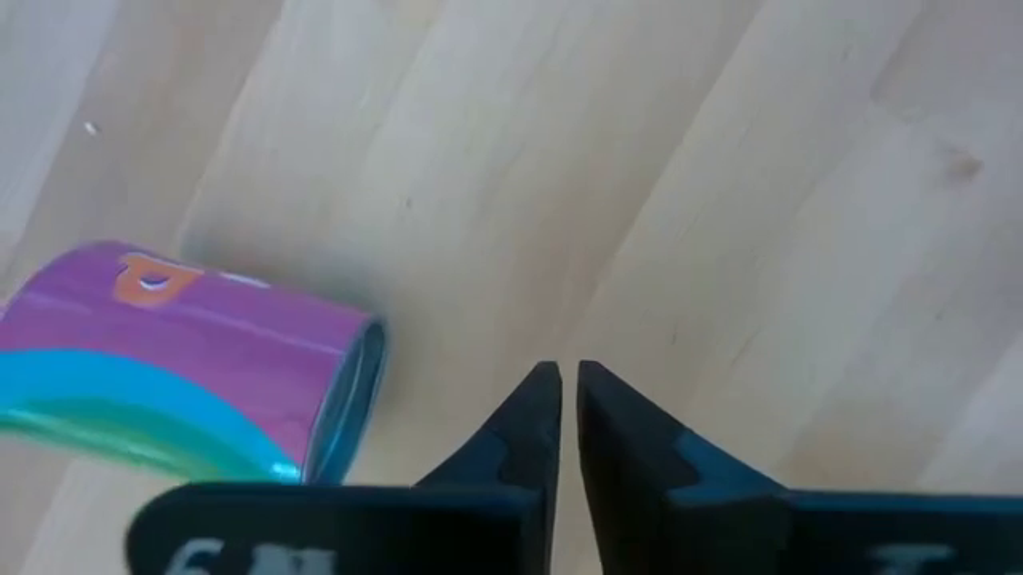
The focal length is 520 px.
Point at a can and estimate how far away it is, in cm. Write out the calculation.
Pixel: (189, 369)
Endpoints: (157, 467), (211, 271)
Apparent span = √((211 − 157)² + (467 − 271)²) = 203 px
Actual span ≈ 5.2 cm
Distance from the camera = focal length × actual span ÷ apparent span = 520 × 5.2 ÷ 203 = 13.3 cm
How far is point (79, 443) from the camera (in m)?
0.128
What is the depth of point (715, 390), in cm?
18.8
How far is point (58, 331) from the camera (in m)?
0.125
